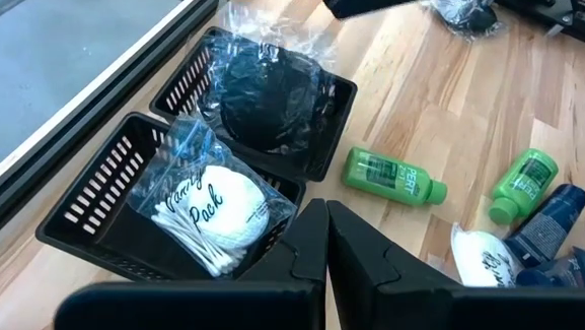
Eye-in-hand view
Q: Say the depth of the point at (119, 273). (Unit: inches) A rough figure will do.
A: 8 in
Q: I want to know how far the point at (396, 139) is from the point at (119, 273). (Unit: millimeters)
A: 288 mm
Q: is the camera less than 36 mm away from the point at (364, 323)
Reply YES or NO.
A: NO
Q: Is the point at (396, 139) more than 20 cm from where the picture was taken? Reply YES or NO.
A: YES
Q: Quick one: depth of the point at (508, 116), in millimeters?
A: 401 mm
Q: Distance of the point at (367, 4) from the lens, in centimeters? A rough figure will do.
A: 19 cm
